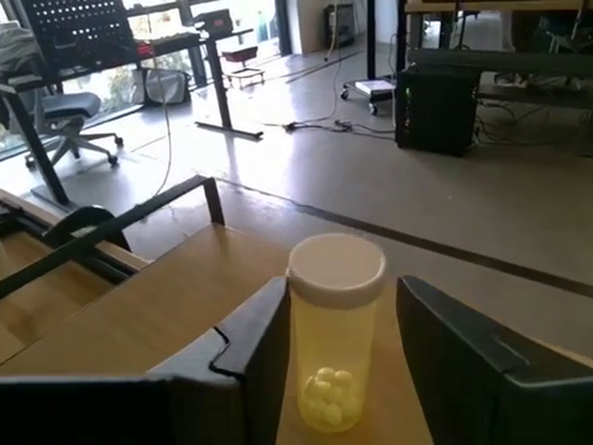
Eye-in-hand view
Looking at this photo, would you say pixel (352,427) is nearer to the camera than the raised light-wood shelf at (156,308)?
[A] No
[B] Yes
B
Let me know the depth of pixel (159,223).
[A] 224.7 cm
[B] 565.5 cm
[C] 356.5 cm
A
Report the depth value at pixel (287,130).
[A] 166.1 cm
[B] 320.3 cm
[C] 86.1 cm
B
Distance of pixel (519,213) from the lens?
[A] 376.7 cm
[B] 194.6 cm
B
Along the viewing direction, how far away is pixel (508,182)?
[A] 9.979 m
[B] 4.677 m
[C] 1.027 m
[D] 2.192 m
D
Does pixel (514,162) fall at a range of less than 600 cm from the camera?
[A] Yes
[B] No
A
